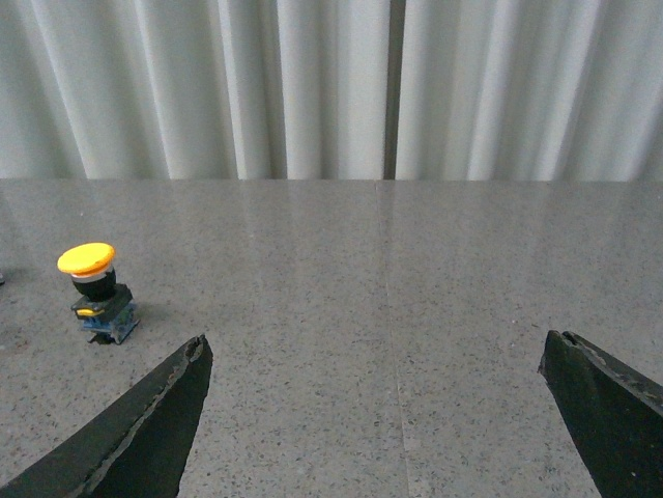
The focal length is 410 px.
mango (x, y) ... mango not visible
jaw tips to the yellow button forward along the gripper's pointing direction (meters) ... 0.180
